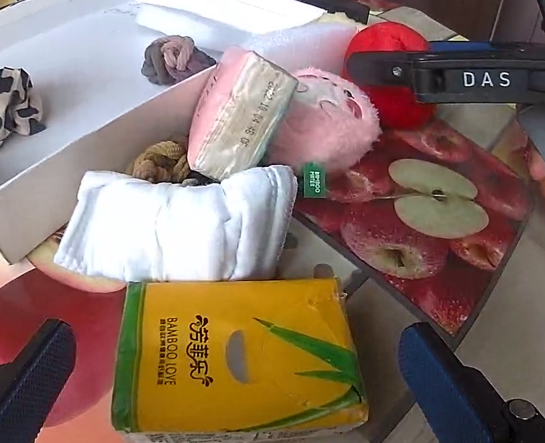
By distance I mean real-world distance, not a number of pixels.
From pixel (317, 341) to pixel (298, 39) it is 175 mm.
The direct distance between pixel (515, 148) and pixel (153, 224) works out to 269 mm.
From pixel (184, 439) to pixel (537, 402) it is 141 mm.
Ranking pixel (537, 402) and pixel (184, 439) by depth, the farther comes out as pixel (537, 402).
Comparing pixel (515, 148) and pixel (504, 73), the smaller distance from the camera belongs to pixel (504, 73).
